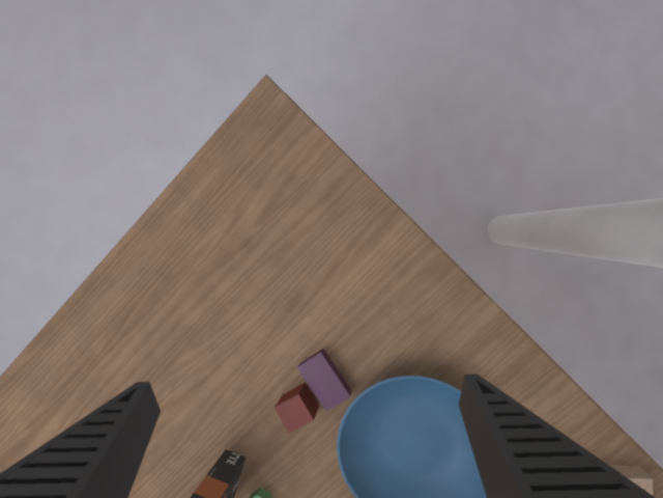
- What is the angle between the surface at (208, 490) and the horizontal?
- 90°
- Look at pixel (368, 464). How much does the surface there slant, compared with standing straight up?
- 57°
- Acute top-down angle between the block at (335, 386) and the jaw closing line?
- 57°
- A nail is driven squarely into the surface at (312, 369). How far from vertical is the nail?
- 0°
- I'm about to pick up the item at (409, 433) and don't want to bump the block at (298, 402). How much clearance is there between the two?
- 3 centimetres
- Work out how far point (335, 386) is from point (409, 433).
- 10 centimetres
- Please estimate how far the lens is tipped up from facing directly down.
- 9°
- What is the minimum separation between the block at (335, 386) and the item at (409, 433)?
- 1 centimetre
